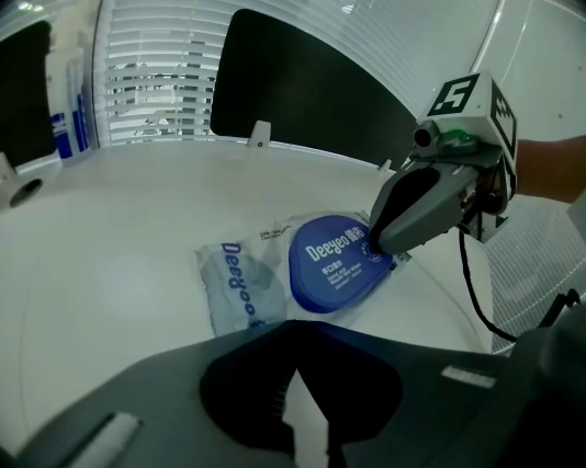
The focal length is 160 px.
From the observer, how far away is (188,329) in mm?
87

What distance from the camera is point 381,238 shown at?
0.125 m

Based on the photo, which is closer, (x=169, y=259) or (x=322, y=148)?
(x=169, y=259)

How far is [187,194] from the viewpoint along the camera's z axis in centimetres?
17.4

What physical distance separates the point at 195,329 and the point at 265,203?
0.159 m

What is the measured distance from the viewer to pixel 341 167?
16.62 inches

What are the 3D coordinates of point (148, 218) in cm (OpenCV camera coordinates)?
(-14.2, -1.7, 13.4)

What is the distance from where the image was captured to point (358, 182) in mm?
384

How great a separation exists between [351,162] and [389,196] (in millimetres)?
403

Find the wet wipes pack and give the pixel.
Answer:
(236, 287)

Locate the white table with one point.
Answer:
(111, 250)

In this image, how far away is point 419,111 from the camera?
0.473m

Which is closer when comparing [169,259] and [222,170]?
[169,259]

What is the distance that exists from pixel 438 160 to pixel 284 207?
0.181 m

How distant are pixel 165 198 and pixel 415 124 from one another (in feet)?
2.598

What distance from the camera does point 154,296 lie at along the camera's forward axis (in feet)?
0.301

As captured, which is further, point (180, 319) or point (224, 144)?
point (224, 144)

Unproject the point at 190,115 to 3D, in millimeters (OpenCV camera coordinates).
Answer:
(-196, -228, 252)

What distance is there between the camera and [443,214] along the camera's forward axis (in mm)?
97
